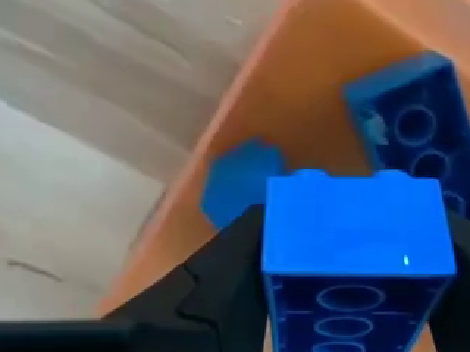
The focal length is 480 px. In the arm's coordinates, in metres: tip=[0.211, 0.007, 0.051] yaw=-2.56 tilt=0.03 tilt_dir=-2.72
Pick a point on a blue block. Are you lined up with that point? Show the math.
Blue block: at (359, 261)
Spot straight below the gripper: (344, 221)
Offset right in the image ~ -0.001 m
Offset up in the image ~ 0.011 m (measured in the arm's xy plane; from this camera angle, the point appears below the landing spot)
Image right, in the arm's axes = (cos(yaw), sin(yaw)) = (cos(-2.56), sin(-2.56)) = (-0.836, -0.549)
Image up, in the arm's axes = (-sin(yaw), cos(yaw)) = (0.549, -0.836)
Move = offset right * image right + offset up * image up = -0.001 * (-0.836, -0.549) + 0.011 * (0.549, -0.836) = (0.007, -0.009) m
New position = tip + move = (0.211, 0.007) + (0.007, -0.009) = (0.218, -0.002) m
Distance to move = sqrt(0.007**2 + (-0.009)**2) = 0.011 m
Lined up (within 0.02 m)? 0.011 < 0.02, so yes
